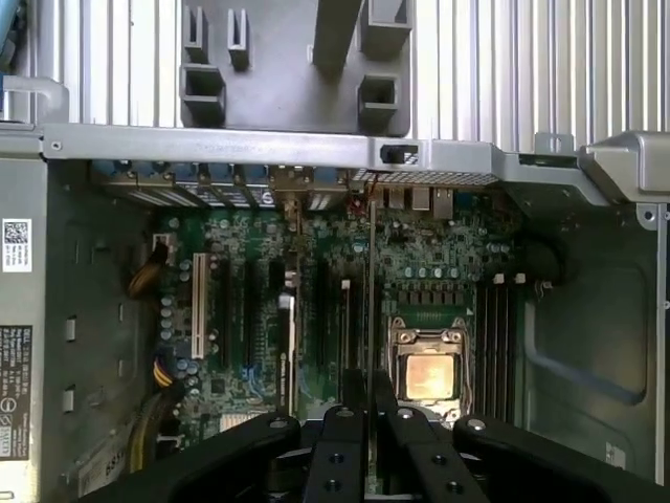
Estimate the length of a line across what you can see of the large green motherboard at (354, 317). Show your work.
Real size ≈ 27.5 cm
Edge pixels: (158, 329), (473, 311)
Apparent size = √((473 − 158)² + (329 − 311)²) = 316 px
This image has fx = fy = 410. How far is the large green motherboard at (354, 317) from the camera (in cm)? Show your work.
Depth = focal length × real size / apparent size = 410 × 27.5 / 316 = 35.7 cm
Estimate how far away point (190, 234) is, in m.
0.347
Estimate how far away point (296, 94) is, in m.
0.369
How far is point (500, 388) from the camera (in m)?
0.373
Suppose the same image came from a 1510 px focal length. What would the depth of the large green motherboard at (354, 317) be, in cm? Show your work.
Depth = focal length × real size / apparent size = 1510 × 27.5 / 316 = 131.4 cm
